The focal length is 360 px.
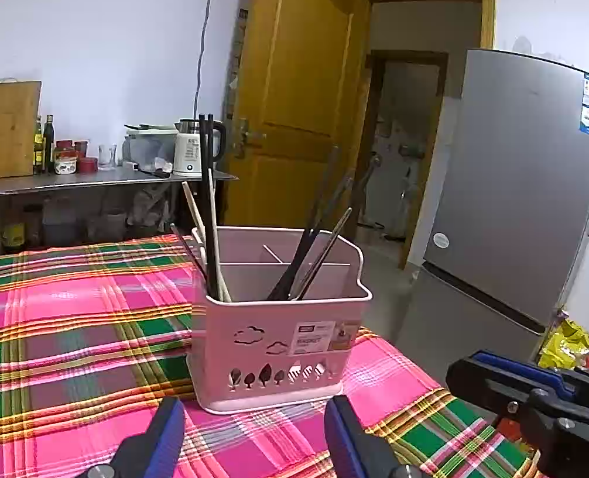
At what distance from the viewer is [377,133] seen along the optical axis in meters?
3.615

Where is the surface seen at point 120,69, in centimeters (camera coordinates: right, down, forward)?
(-77.6, -85.3, 144.5)

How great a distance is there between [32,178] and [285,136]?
46.37 inches

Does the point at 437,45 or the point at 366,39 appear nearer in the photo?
the point at 366,39

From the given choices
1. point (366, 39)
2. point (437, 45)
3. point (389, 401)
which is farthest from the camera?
point (437, 45)

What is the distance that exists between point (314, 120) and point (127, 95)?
37.48 inches

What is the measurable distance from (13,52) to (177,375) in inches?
65.20

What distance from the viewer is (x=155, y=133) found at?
142.5 centimetres

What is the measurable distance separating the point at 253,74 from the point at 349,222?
2183mm

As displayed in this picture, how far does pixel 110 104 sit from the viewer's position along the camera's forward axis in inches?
57.73

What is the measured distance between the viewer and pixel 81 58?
1300 mm

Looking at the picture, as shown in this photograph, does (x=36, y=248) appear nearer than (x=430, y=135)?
Yes

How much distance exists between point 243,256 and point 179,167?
1.161 m

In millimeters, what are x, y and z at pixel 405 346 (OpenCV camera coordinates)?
(414, 377, 1238)

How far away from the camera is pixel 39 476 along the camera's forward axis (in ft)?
0.542

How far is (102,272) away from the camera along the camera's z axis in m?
0.496

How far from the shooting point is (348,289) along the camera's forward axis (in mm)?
341

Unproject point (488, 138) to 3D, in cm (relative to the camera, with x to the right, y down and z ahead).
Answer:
(60.0, -33.7, 97.7)

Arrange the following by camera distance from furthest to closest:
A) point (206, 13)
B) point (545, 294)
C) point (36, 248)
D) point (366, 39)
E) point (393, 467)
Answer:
1. point (366, 39)
2. point (206, 13)
3. point (36, 248)
4. point (545, 294)
5. point (393, 467)

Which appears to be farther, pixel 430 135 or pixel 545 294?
pixel 430 135

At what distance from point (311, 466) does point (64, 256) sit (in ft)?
1.721

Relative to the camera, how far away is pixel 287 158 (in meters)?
1.818

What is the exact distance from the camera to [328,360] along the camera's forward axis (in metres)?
0.315
